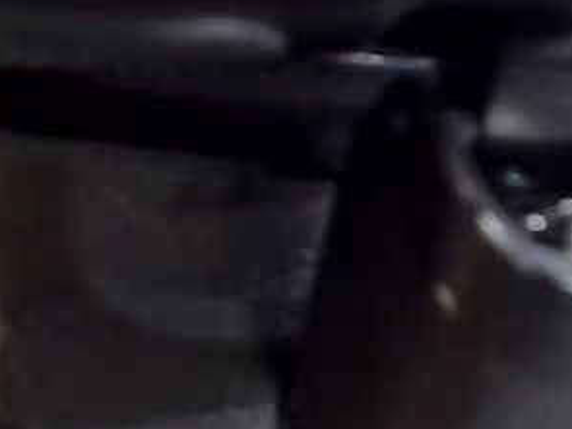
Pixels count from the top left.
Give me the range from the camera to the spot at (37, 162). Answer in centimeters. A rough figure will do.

I'd say 8cm.

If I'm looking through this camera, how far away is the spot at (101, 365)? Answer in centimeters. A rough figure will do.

The spot at (101, 365) sits about 11cm away.

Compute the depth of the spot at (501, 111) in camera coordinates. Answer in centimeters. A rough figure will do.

Estimated at 5cm.

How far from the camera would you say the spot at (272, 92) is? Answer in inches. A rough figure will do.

Maybe 3in.

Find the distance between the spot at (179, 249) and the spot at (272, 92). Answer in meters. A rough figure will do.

It comes to 0.03m.

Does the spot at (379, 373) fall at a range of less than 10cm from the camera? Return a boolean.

true

